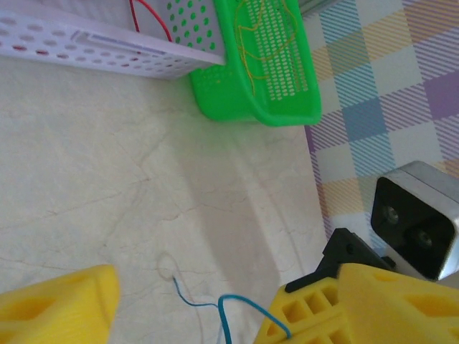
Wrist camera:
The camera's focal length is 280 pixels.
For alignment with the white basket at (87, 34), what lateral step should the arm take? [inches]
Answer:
3.9 left
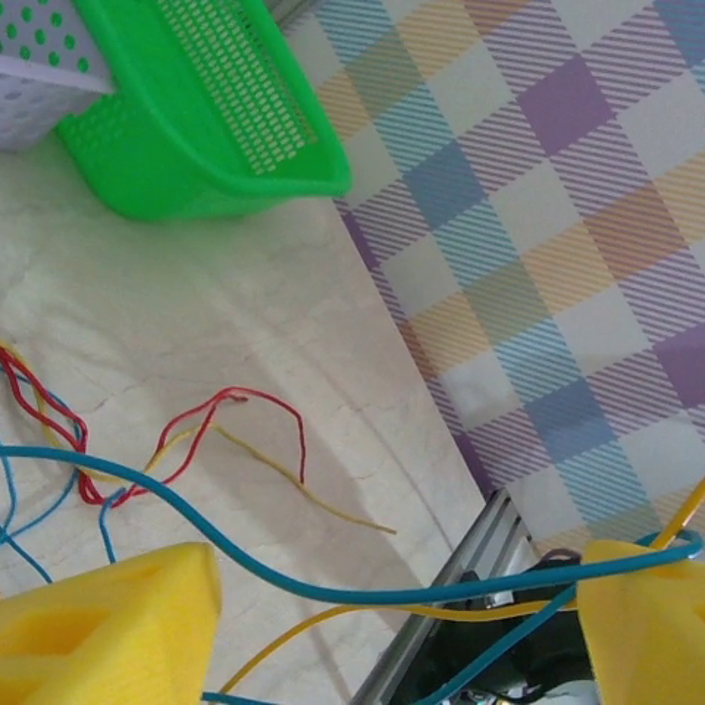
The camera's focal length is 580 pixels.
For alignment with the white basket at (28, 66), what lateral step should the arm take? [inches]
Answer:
6.9 left
